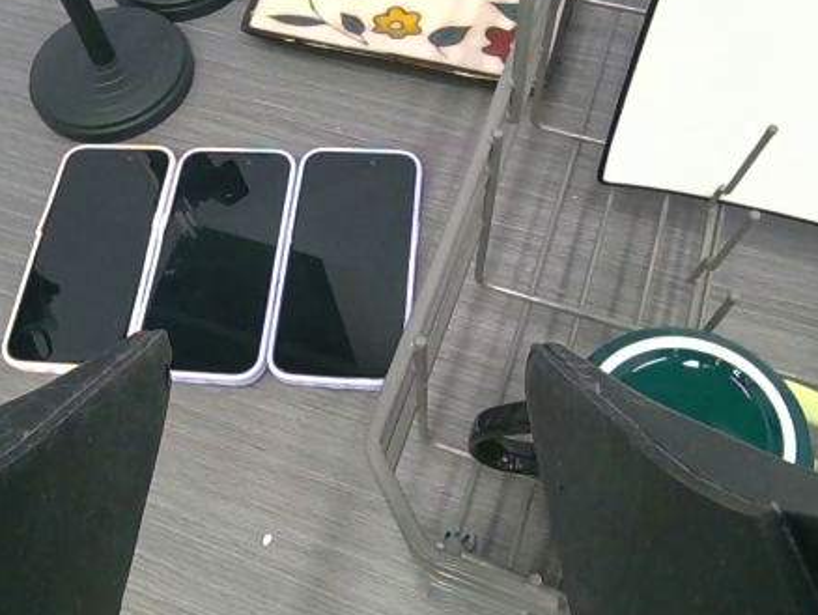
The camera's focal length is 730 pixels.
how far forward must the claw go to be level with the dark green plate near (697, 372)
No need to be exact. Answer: About 5 cm.
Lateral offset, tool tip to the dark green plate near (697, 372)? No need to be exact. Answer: 12 cm right.
